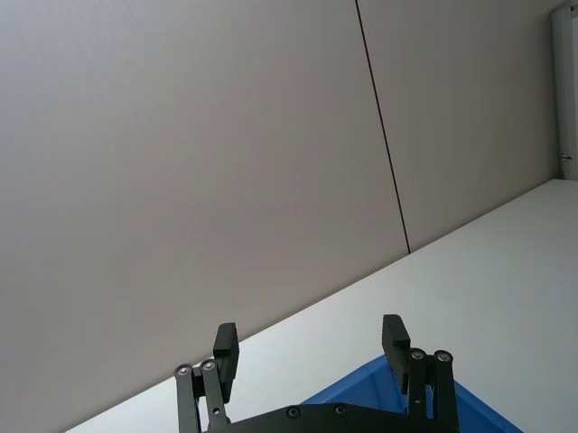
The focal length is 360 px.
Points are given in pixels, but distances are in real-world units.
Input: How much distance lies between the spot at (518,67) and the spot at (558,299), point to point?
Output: 48.1 centimetres
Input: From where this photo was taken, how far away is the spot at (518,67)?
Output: 70.4 centimetres
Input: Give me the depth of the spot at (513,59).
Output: 69.5 centimetres
